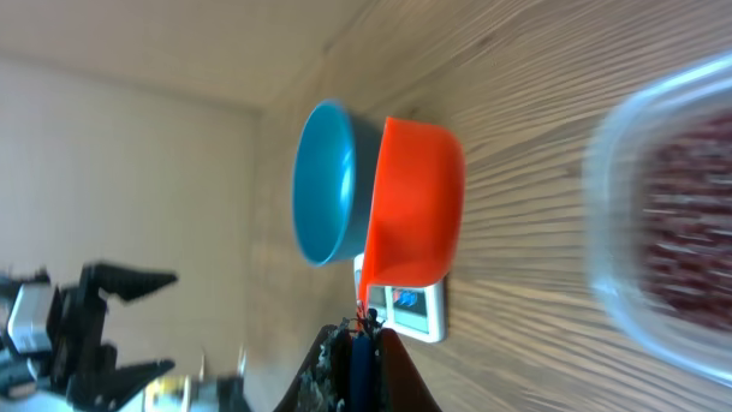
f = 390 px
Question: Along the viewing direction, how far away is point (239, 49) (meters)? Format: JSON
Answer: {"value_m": 0.749}

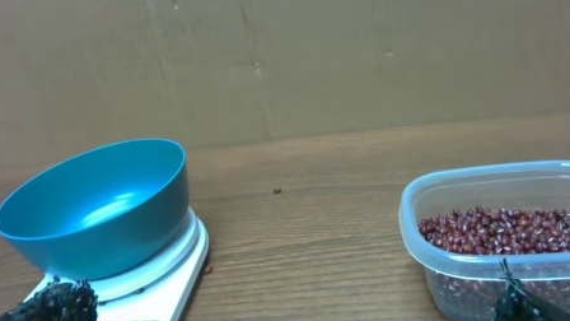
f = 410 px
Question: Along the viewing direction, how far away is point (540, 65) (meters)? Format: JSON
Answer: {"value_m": 0.536}

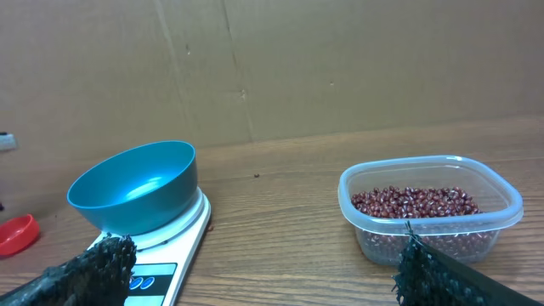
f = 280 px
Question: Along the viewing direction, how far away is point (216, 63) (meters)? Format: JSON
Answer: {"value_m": 0.588}

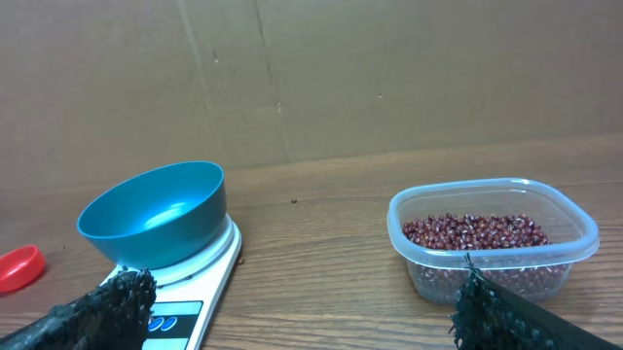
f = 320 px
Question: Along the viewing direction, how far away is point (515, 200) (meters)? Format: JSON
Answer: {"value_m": 0.323}

